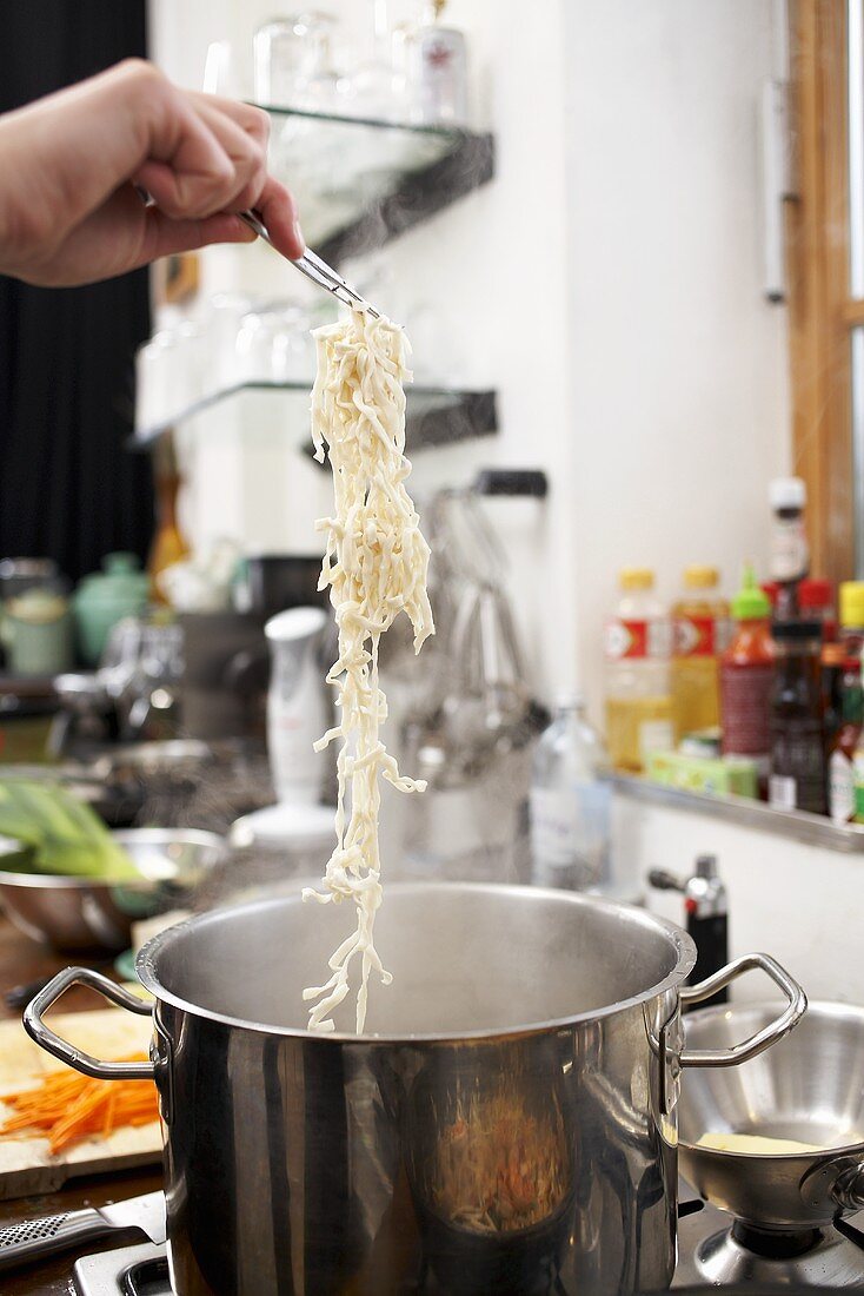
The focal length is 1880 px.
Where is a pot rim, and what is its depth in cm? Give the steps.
Location: (423, 1037)
Endpoints: (139, 979), (695, 959)
Size in the image = √((695 - 139)² + (979 - 959)²) = 556 px
True size ≈ 30.3 cm
Depth = focal length × true size / size in the image = 1880 × 30.3 / 556 = 102.5 cm
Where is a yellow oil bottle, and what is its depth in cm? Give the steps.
Location: (698, 650)
Endpoints: (693, 733), (704, 567)
Size in the image = √((704 - 693)² + (733 - 567)²) = 166 px
True size ≈ 15.6 cm
Depth = focal length × true size / size in the image = 1880 × 15.6 / 166 = 176.7 cm
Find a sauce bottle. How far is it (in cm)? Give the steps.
Location: (749, 679)
Endpoints: (749, 566), (762, 793)
Size in the image = √((762 - 749)² + (793 - 566)²) = 227 px
True size ≈ 19.6 cm
Depth = focal length × true size / size in the image = 1880 × 19.6 / 227 = 162.3 cm
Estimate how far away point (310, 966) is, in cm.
118.9
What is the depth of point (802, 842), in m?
1.517
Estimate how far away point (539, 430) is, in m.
1.831
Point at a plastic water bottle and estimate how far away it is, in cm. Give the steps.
Location: (571, 804)
Endpoints: (569, 695), (571, 890)
Size in the image = √((571 - 569)² + (890 - 695)²) = 195 px
True size ≈ 17.7 cm
Depth = focal length × true size / size in the image = 1880 × 17.7 / 195 = 170.6 cm
